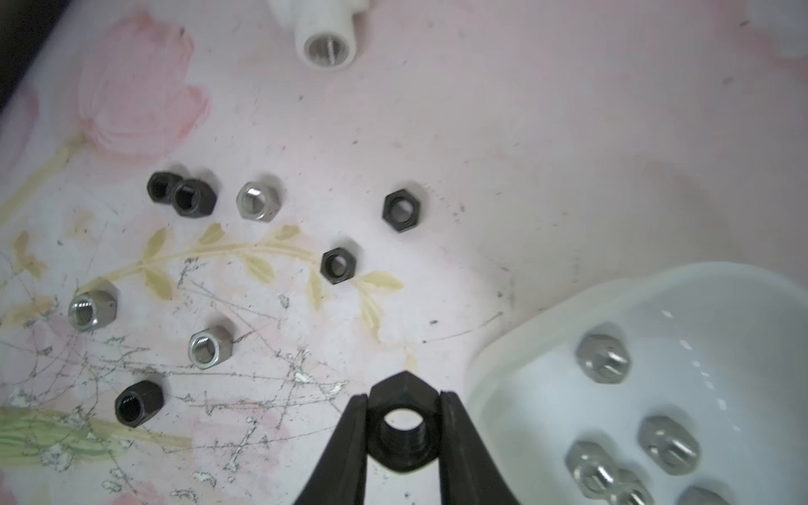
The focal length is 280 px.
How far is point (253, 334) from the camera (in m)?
0.201
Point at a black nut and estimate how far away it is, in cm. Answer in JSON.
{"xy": [402, 449], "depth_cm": 9.0}
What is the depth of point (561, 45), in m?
0.192
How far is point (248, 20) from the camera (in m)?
0.217
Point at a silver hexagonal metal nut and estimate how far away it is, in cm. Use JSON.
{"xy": [256, 198], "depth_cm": 20.6}
